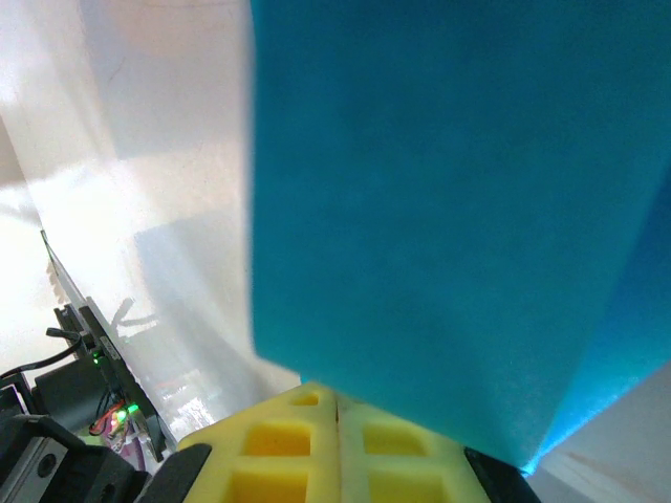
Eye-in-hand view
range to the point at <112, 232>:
23cm.
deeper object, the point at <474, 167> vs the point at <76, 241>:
The point at <76, 241>.
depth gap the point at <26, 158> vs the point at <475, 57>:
40cm.
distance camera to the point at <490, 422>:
6cm.
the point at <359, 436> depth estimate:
7cm.
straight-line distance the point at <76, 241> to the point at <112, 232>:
17cm.
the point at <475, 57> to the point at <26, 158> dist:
54cm.
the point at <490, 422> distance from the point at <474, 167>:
4cm.
